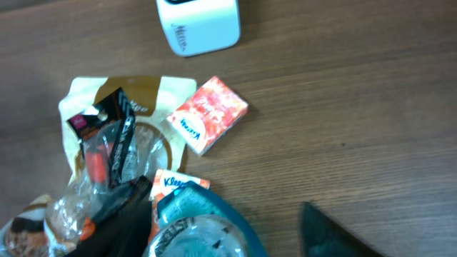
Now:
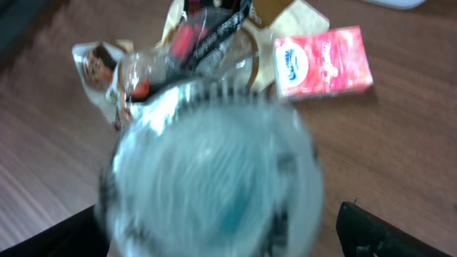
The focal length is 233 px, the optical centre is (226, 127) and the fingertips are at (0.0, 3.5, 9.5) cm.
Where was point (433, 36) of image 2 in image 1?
[260, 53]
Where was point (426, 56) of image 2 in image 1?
[265, 66]
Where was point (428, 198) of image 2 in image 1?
[327, 149]
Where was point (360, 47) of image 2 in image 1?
[224, 87]
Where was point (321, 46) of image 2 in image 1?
[200, 103]
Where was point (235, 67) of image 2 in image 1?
[151, 153]
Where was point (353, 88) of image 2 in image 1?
[238, 115]
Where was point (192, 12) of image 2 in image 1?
[88, 137]
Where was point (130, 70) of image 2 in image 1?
[61, 218]
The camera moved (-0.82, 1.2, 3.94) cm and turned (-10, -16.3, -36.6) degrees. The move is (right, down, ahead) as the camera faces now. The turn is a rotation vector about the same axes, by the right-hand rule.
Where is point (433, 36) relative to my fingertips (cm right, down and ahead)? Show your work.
Match in image 1: (260, 53)
Lens distortion: small
With the camera's turn undone = (260, 53) rotated by (10, 16.3, 36.6) degrees = (394, 62)
Parallax in x = 394 − 433 = -39 px
Pixels from centre = 394 − 226 = 168 px
Depth = (focal length × move right − pixels from centre × move ahead) / parallax = (233 × (-0.82) − 168 × 3.94) / (-39) = (-191.06 − 661.92) / (-39) = -852.98 / (-39) = 21.9 cm
Right of the camera ≈ 19.7 cm
Down from the camera ≈ -8.7 cm
Offset = (right, down, depth) − fingertips = (19.7, -8.7, 21.9) − (0.0, 3.5, 9.5) = (19.7, -12.2, 12.4) cm
Between the fingers? no
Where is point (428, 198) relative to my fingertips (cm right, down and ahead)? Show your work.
Match in image 1: (327, 149)
Lens distortion: small
With the camera's turn undone = (327, 149) rotated by (10, 16.3, 36.6) degrees = (383, 197)
Parallax in x = 383 − 428 = -45 px
Pixels from centre = 383 − 226 = 157 px
Depth = (focal length × move right − pixels from centre × move ahead) / parallax = (233 × (-0.82) − 157 × 3.94) / (-45) = (-191.06 − 618.58) / (-45) = -809.64 / (-45) = 18.0 cm
Right of the camera ≈ 15.8 cm
Down from the camera ≈ 5.5 cm
Offset = (right, down, depth) − fingertips = (15.8, 5.5, 18.0) − (0.0, 3.5, 9.5) = (15.8, 2.0, 8.5) cm
Between the fingers? no
